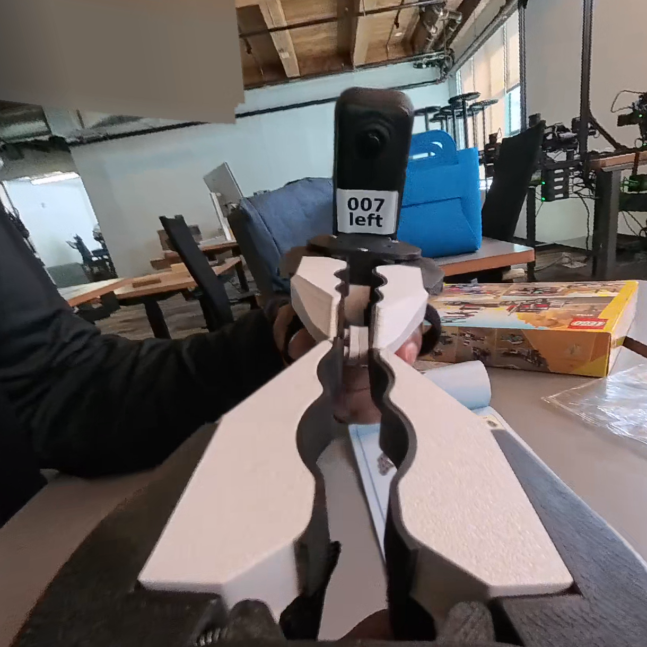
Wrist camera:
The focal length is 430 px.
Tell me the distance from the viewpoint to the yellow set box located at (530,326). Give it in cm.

41cm

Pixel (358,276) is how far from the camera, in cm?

26cm

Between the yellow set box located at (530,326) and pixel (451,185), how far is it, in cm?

86cm

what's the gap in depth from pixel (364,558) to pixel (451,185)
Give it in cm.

96cm

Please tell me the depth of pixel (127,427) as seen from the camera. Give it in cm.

37cm

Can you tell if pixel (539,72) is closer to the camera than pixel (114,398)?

no

